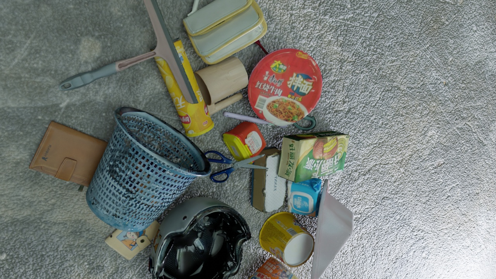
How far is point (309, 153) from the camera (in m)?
0.951
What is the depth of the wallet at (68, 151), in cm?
74.9
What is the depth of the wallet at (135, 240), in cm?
86.0
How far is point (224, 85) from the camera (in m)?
0.799
